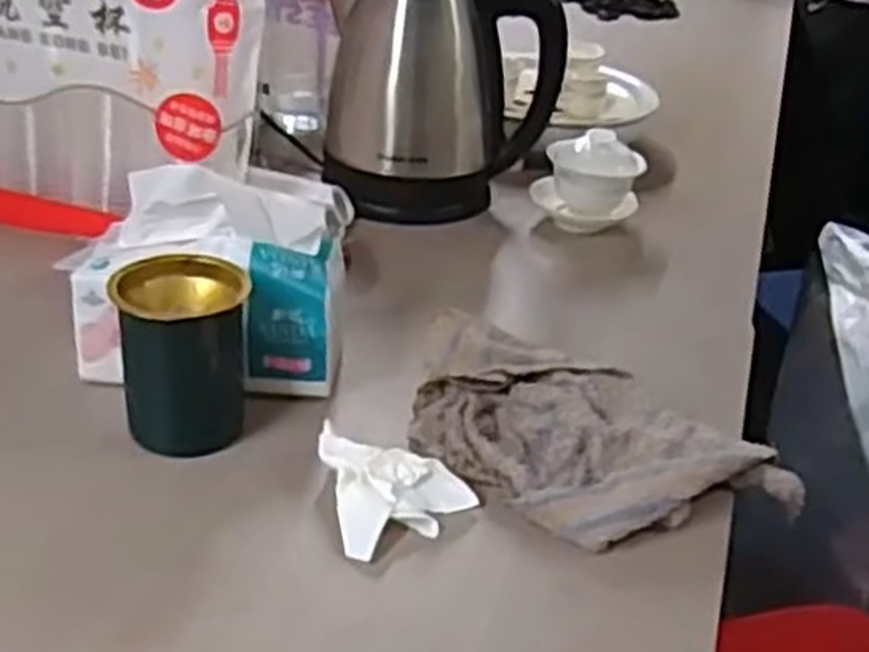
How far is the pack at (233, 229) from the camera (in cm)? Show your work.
Edge pixels: (57, 264), (342, 264)
True span ≈ 18.5 cm
Apparent span = 342 - 57 = 285 px
Focal length ≈ 1040 px
Depth = focal length * true span / apparent span = 1040 * 18.5 / 285 = 67.5 cm
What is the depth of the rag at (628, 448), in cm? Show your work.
Edge pixels: (431, 329), (799, 514)
True span ≈ 24.9 cm
Apparent span = sqrt((799 - 431)^2 + (514 - 329)^2) = 412 px
Depth = focal length * true span / apparent span = 1040 * 24.9 / 412 = 62.9 cm
